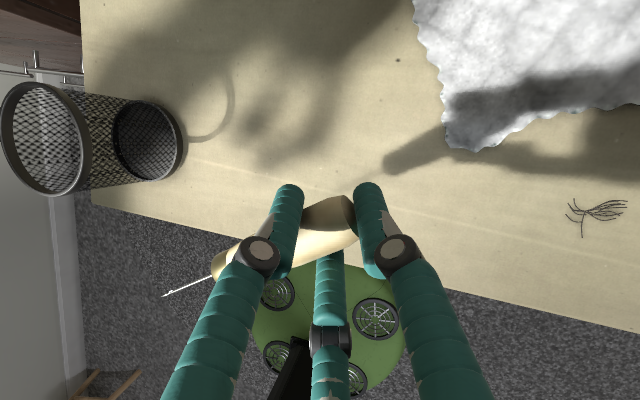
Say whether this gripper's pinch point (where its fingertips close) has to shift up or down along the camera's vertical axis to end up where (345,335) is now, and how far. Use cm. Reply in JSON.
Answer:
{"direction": "down", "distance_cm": 4.0}

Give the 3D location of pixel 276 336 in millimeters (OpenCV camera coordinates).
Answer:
(-145, 456, 927)

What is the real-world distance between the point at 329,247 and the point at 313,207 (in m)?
0.019

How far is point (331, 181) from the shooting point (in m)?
0.253

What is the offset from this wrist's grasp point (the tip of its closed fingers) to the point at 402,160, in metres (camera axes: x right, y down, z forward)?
(0.065, -0.046, 0.105)

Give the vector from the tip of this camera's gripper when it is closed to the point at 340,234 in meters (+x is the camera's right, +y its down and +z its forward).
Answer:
(0.004, 0.002, -0.012)

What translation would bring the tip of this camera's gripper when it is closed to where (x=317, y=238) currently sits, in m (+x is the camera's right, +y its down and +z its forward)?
(-0.005, 0.004, -0.009)

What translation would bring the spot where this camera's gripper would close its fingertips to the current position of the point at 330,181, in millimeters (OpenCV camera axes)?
(5, -30, 124)

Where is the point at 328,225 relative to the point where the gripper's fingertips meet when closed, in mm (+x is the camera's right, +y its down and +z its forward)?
(-1, -2, -12)

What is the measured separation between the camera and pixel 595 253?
0.697 feet

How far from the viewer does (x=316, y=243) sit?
12.1 centimetres

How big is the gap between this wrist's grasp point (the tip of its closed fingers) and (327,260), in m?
0.016

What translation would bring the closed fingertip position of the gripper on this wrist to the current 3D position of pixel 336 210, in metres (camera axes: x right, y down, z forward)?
(0.003, -0.008, -0.011)

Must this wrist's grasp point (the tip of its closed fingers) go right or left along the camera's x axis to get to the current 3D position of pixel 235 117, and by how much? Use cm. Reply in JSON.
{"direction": "left", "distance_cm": 8.5}

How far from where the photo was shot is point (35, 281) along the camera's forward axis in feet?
4.206

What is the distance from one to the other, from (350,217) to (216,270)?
78 millimetres

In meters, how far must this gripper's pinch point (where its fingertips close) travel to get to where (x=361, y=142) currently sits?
0.131

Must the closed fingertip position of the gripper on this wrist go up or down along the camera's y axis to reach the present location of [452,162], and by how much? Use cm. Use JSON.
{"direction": "up", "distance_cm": 4.3}

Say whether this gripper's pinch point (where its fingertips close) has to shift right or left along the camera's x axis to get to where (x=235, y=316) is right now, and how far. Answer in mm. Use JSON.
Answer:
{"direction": "left", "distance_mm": 25}
